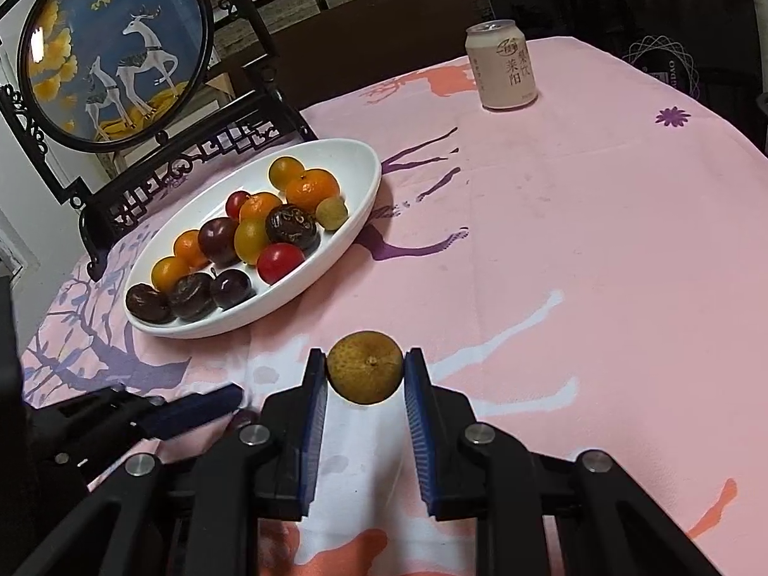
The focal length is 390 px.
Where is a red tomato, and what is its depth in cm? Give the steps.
Pixel: (277, 258)
Edges: (259, 274), (295, 246)
Size in pixels = √((295 - 259)² + (274 - 246)²) = 46 px
Actual size ≈ 3.2 cm
Distance from the camera = focal length × actual size / size in pixels = 390 × 3.2 / 46 = 27.1 cm
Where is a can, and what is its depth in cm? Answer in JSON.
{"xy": [495, 45], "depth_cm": 32.6}
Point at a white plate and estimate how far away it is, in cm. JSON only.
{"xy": [354, 164], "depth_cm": 34.5}
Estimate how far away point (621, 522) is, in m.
0.050
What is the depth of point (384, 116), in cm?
47.6
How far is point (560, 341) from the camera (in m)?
0.167
